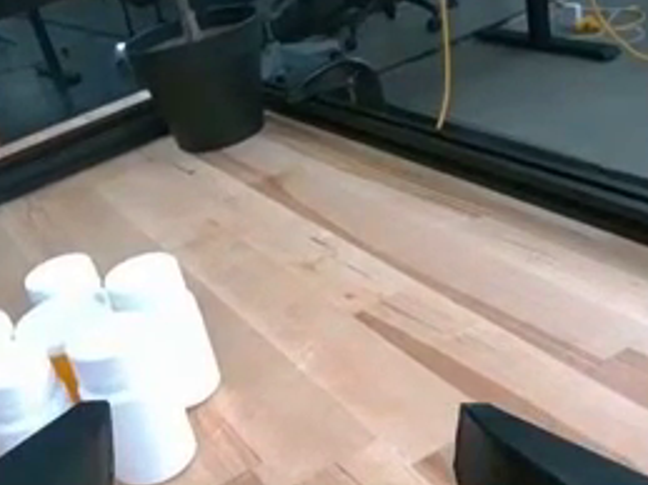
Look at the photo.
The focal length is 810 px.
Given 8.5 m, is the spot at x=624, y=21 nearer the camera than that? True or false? true
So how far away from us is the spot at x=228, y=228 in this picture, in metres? 0.565 m
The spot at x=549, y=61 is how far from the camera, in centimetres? 327.8 cm
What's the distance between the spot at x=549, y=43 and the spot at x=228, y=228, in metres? 2.971 m
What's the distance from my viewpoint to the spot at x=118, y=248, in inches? 22.6 in
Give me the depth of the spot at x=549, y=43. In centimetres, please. 329.2 cm
